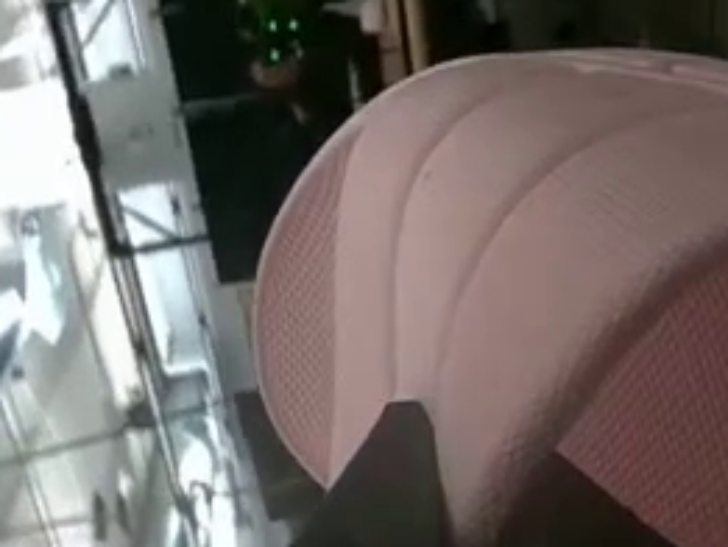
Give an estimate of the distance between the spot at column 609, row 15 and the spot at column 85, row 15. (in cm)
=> It comes to 213.8 cm.
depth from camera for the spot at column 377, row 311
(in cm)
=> About 13.3 cm.
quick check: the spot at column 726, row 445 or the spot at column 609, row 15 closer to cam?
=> Looks like the spot at column 726, row 445.
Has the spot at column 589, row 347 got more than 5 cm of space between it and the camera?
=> yes
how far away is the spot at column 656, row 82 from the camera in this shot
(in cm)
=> I'd say 12.3 cm.
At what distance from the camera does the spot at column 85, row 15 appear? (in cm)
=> Estimated at 367.7 cm.
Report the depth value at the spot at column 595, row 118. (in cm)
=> About 11.1 cm.
